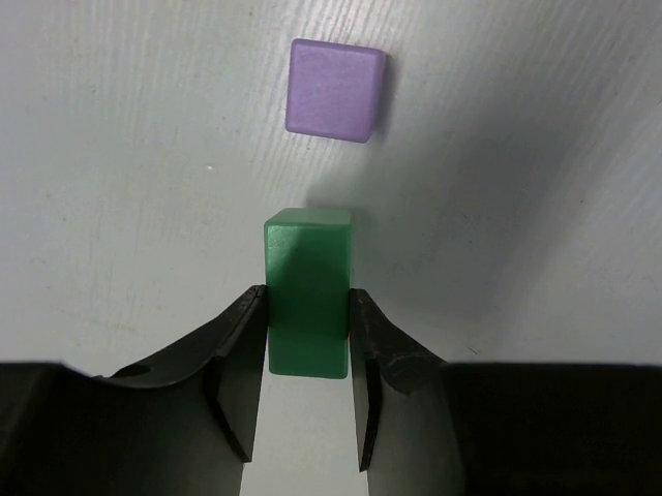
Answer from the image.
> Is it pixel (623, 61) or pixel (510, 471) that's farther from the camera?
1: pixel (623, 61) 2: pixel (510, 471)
1
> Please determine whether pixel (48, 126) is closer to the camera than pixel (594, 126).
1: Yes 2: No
2
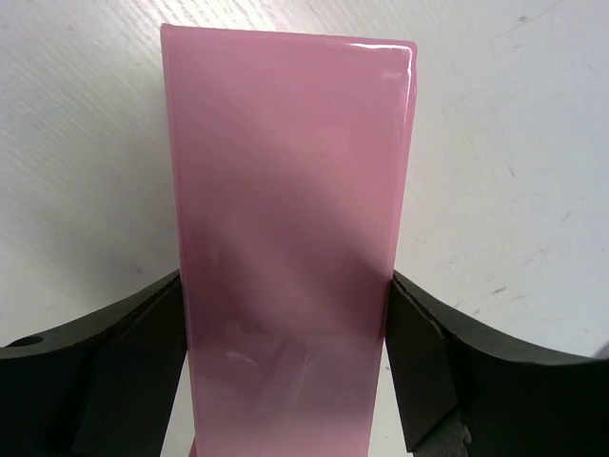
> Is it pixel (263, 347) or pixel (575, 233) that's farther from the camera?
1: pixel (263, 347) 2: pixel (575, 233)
2
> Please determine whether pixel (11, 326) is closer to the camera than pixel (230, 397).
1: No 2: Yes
1
